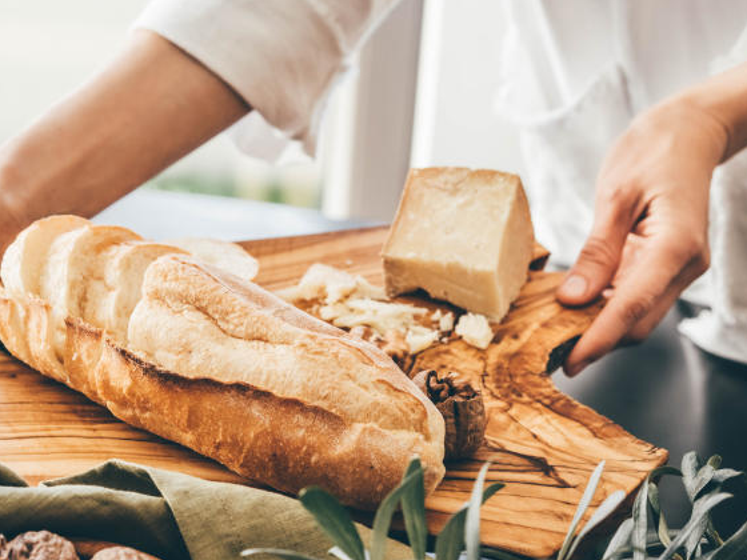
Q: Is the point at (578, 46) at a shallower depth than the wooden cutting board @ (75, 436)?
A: no
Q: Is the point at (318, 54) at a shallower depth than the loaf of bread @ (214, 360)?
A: no
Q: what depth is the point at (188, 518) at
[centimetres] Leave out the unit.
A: 69.4
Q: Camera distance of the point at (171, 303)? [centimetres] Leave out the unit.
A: 82.1
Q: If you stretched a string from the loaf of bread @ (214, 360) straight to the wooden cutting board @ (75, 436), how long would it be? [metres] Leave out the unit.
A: 0.088
